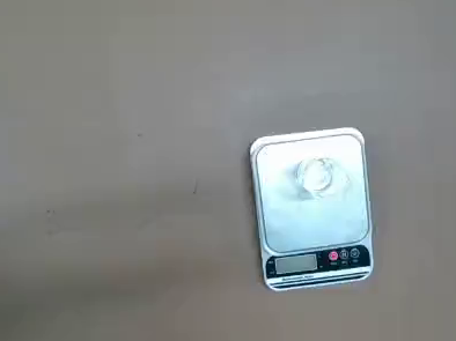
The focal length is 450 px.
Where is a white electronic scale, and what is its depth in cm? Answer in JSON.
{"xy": [278, 219], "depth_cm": 57.0}
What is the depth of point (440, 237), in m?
0.618
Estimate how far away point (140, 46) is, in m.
0.562
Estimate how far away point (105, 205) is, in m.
0.586
